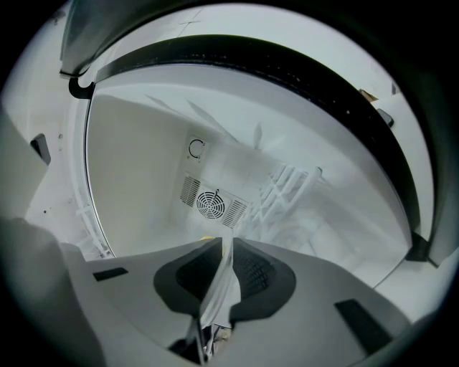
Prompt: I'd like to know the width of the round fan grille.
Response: About 77mm.

